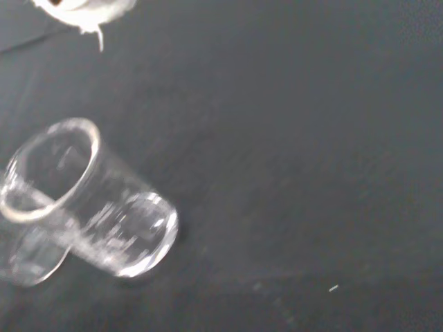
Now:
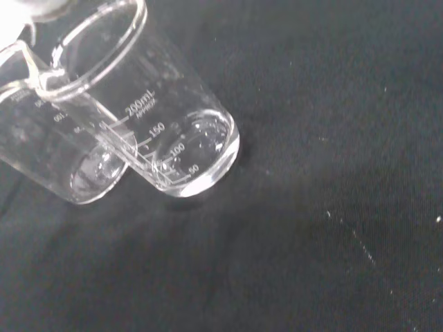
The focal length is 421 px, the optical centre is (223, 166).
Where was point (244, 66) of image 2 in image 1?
[172, 148]
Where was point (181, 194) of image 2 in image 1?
[128, 273]
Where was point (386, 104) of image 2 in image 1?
[290, 192]
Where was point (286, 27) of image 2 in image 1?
[204, 114]
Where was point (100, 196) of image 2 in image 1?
[44, 278]
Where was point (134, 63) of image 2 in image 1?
[94, 185]
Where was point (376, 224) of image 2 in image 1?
[292, 293]
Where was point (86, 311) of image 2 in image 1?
out of view
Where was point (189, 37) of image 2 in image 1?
[115, 115]
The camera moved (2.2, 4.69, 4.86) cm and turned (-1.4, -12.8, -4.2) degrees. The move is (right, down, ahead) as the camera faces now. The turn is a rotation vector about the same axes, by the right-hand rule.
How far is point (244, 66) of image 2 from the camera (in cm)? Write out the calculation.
In image 1: (172, 148)
Lens distortion: small
Without the rotation = (172, 148) rotated by (1.4, 12.8, 4.2) degrees = (268, 137)
Shift in y = 137 - 66 = 71 px
Pixels from centre = 137 - 166 = -29 px
Depth = (focal length · move down - pixels from centre · move ahead) / shift = (421 · 4.69 - (-29) · 4.86) / 71 = (1974.49 - (-140.94)) / 71 = 2115.43 / 71 = 29.8 cm
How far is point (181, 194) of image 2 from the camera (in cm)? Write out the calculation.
In image 1: (128, 273)
Lens distortion: small
Without the rotation = (128, 273) rotated by (1.4, 12.8, 4.2) degrees = (217, 256)
Shift in y = 256 - 194 = 62 px
Pixels from centre = 256 - 166 = 90 px
Depth = (focal length · move down - pixels from centre · move ahead) / shift = (421 · 4.69 - 90 · 4.86) / 62 = (1974.49 - 437.4) / 62 = 1537.09 / 62 = 24.8 cm
